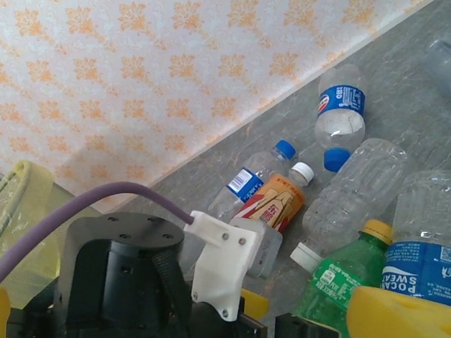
Pulling the blue label at column 342, row 97 toward the side edge of the photo it's closest to: left or right?
Right
To approach the blue label at column 342, row 97, should a gripper at the image's centre head left or right in the picture?
Right
